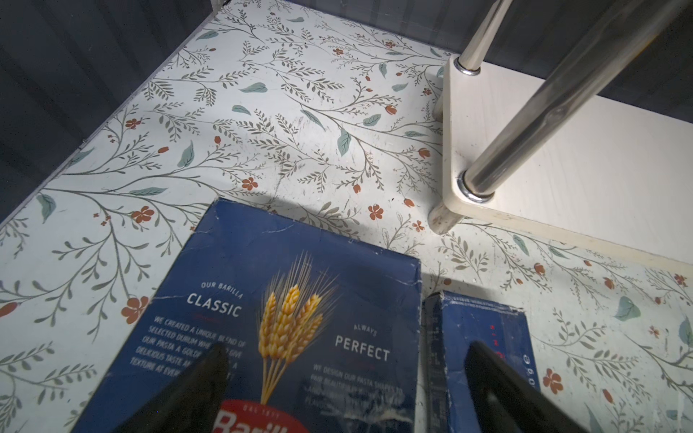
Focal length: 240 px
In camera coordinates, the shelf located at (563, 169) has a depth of 22.2 centimetres.
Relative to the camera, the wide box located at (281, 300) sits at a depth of 13.2 centimetres.
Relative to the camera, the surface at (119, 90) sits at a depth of 31.1 centimetres.
